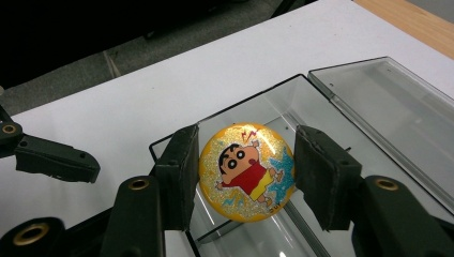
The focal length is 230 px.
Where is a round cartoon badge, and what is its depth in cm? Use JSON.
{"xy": [246, 171], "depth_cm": 8.5}
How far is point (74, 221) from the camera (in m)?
0.17
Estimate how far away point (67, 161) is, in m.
0.12
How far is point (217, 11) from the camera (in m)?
1.44
